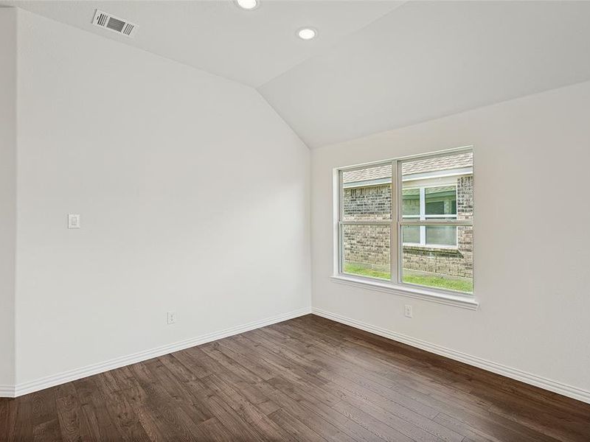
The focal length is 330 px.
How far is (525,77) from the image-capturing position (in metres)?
2.44

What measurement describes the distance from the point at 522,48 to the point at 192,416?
134 inches

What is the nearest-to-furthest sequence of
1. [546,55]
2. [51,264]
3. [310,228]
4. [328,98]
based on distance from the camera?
[546,55] < [51,264] < [328,98] < [310,228]

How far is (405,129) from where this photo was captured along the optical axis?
11.3 ft

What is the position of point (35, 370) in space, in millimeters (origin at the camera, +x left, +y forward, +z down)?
(1988, 2617, 1150)

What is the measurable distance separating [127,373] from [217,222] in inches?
63.4

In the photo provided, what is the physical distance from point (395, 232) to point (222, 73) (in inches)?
100

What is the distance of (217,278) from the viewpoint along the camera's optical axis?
3.67m

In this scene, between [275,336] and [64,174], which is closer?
[64,174]

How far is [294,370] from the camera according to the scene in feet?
9.42

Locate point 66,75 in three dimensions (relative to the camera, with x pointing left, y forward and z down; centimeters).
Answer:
(185, 276, -118)

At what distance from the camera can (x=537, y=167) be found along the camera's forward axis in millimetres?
2508

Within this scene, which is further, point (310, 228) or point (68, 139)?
point (310, 228)

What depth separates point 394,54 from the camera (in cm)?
279

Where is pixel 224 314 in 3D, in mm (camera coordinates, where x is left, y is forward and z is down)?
(780, 3729, 1039)

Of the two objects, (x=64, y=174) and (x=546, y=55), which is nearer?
(x=546, y=55)

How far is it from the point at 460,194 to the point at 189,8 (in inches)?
109

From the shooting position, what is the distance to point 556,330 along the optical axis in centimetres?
242

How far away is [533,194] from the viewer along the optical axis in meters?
2.53

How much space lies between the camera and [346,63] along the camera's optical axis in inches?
122

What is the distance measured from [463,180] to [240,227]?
2399 mm

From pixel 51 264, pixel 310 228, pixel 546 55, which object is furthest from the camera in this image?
pixel 310 228

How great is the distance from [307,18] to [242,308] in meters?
2.98
